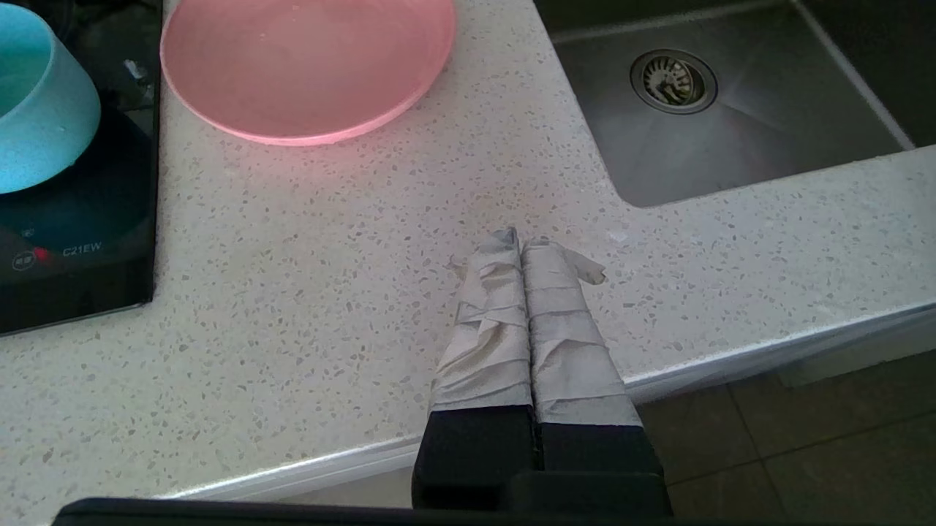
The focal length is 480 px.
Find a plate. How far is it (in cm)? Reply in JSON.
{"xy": [308, 66], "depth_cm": 34.2}
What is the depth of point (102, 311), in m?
0.265
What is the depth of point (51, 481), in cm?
23.1
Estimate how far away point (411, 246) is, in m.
0.291
